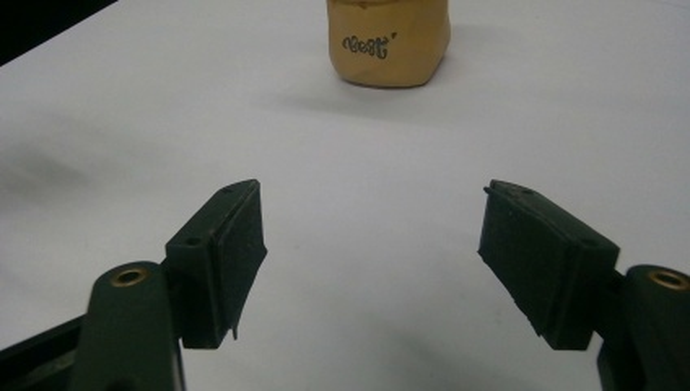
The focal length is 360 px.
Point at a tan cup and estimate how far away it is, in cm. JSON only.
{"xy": [389, 35], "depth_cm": 20.9}
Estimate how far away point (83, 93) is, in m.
0.350
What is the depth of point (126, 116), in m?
0.298
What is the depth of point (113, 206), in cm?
22.2
